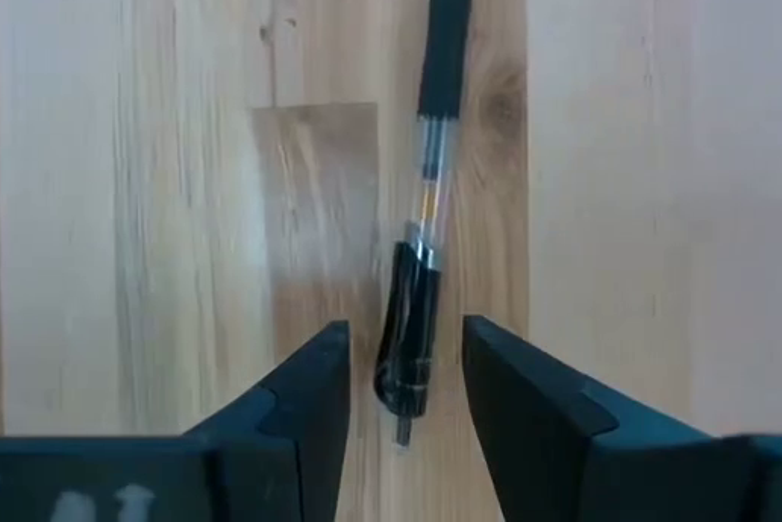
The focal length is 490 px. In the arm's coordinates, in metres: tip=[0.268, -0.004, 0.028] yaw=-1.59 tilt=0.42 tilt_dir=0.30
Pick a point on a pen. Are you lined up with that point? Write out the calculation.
Pen: at (417, 260)
Going straight down, the gripper lands at: (409, 325)
Error right in the image ≈ 0.003 m
Error up in the image ≈ 0.019 m
Image right, in the arm's axes = (cos(yaw), sin(yaw)) = (cos(-1.59), sin(-1.59)) = (-0.019, -1.000)
Image up, in the arm's axes = (-sin(yaw), cos(yaw)) = (1.000, -0.019)
Move = error right · image right + error up · image up = 0.003 · (-0.019, -1.000) + 0.019 · (1.000, -0.019) = (0.019, -0.003) m
Target = tip + move = (0.268, -0.004) + (0.019, -0.003) = (0.287, -0.007) m
Length of the move = √(0.019² + (-0.003)²) = 0.019 m
Lined up (within 0.02 m)? 0.019 < 0.02, so yes
